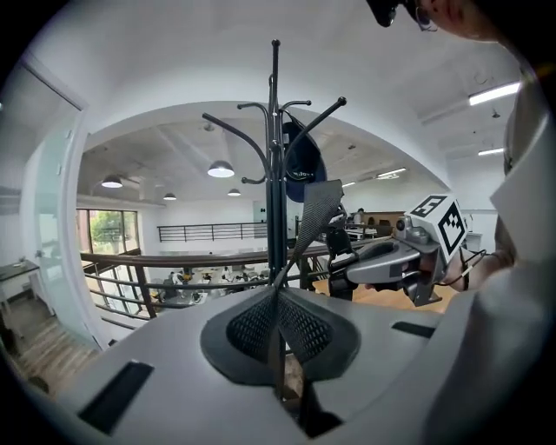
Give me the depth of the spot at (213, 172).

228.6 centimetres.

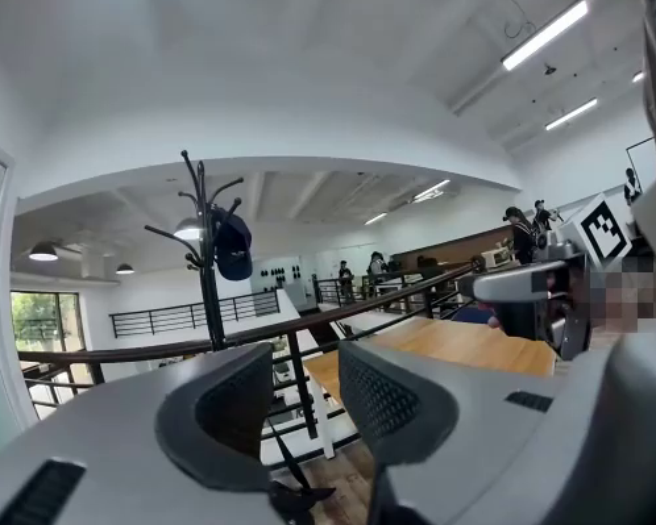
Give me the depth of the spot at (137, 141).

86.5 centimetres.

